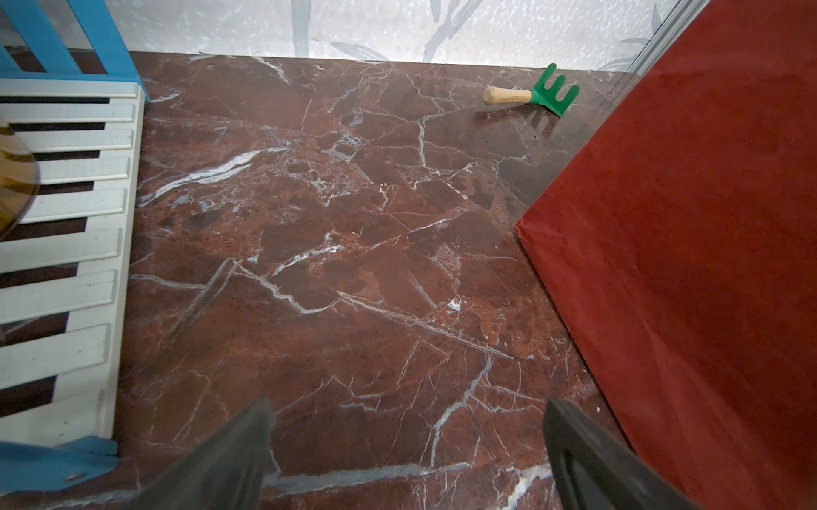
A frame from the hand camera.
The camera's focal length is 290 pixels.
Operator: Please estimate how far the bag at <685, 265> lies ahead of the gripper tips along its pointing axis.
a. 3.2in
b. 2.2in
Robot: a.
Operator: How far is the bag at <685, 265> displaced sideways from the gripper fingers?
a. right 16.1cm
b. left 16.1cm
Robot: a.
